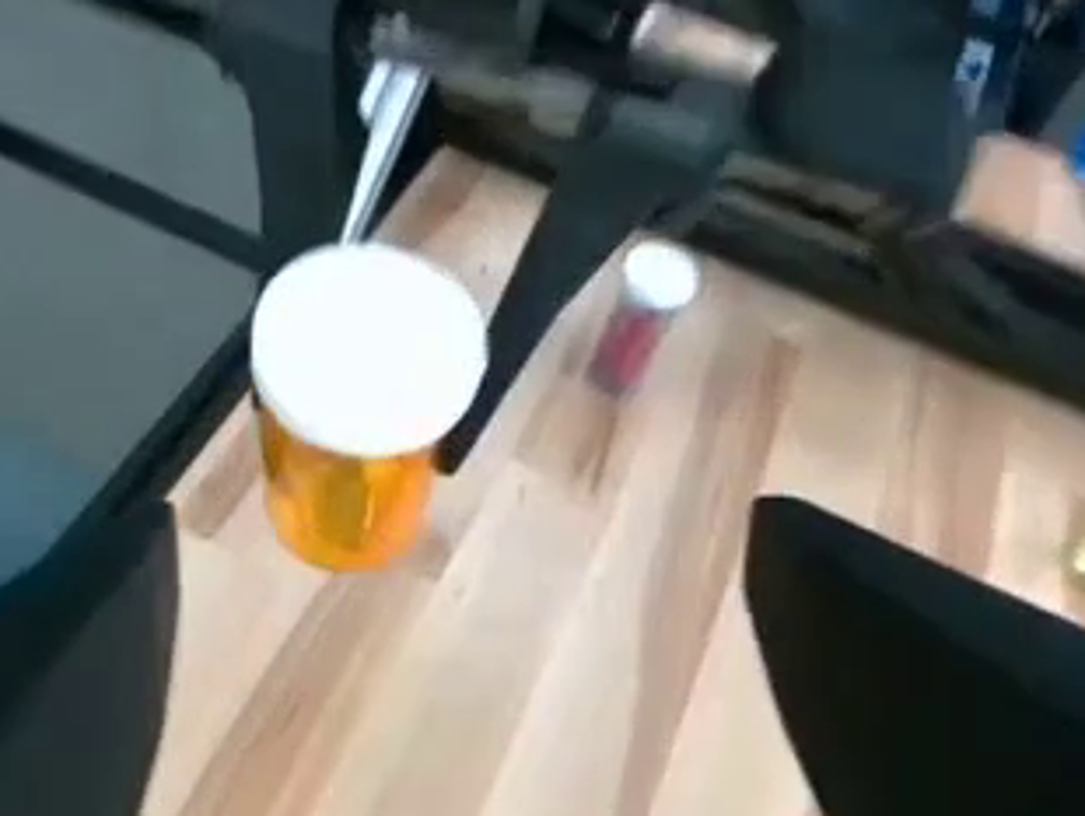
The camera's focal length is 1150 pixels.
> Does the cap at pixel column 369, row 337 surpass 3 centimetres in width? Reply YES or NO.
YES
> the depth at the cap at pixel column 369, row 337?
The camera is 21.3 centimetres from the cap at pixel column 369, row 337.
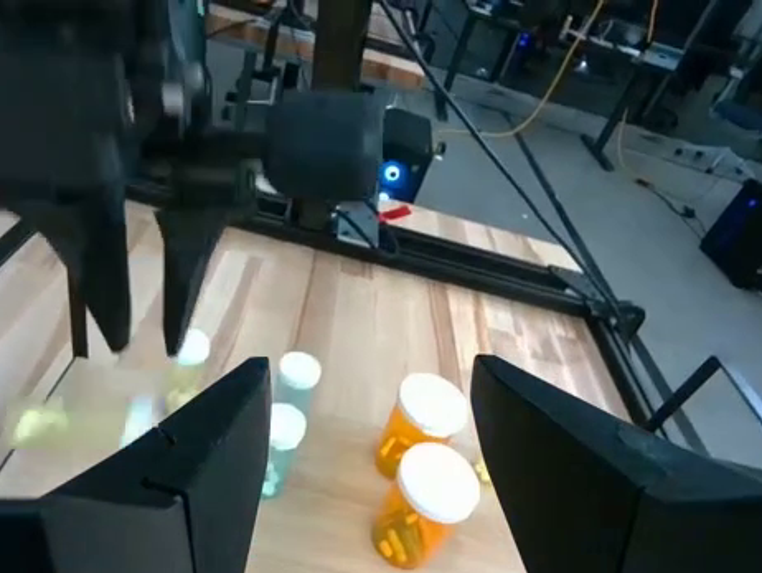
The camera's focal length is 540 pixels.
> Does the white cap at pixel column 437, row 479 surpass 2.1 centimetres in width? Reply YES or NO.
YES
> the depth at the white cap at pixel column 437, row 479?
The camera is 28.7 centimetres from the white cap at pixel column 437, row 479.
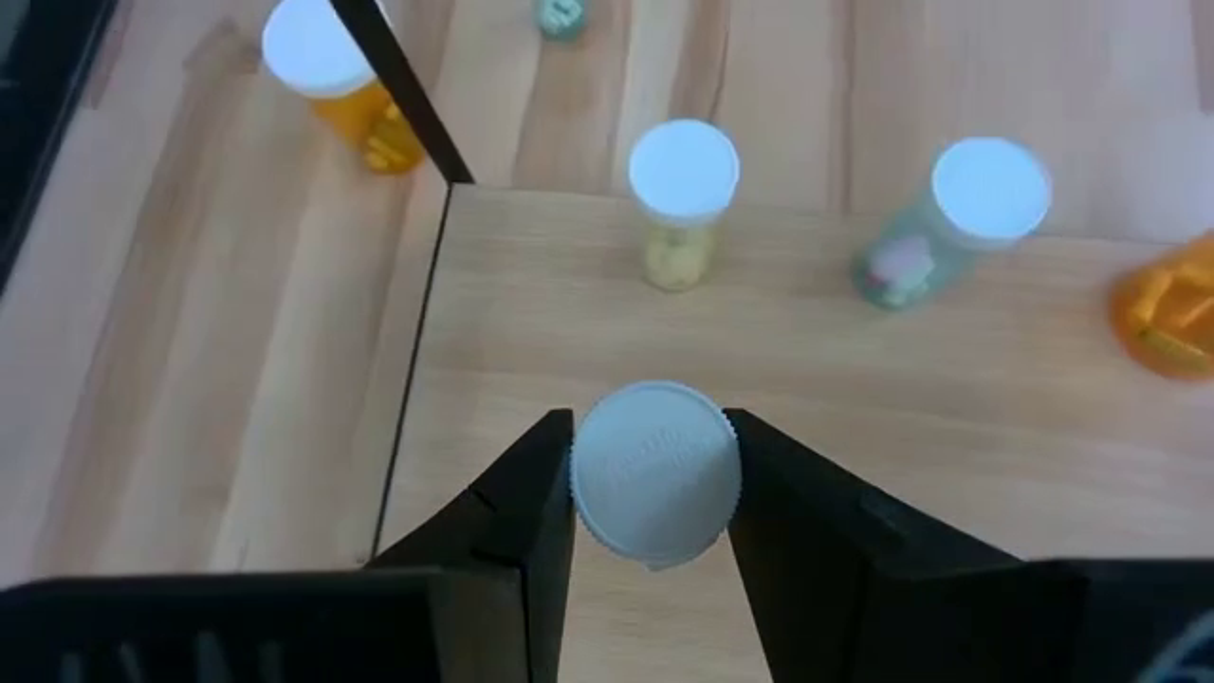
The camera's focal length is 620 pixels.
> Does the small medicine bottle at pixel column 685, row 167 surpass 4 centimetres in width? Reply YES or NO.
NO
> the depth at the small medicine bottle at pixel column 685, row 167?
The camera is 14.6 centimetres from the small medicine bottle at pixel column 685, row 167.
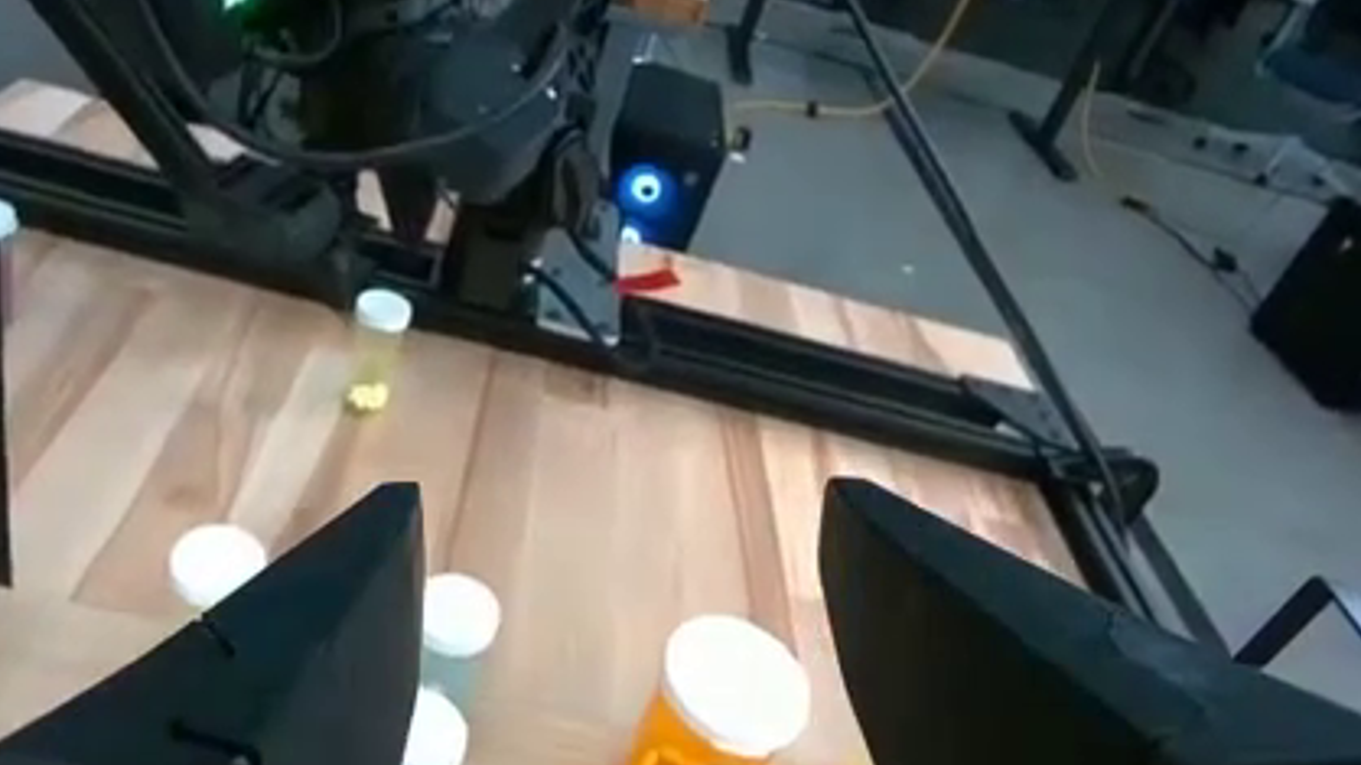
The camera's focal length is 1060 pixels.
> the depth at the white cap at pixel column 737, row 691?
The camera is 30.8 centimetres from the white cap at pixel column 737, row 691.
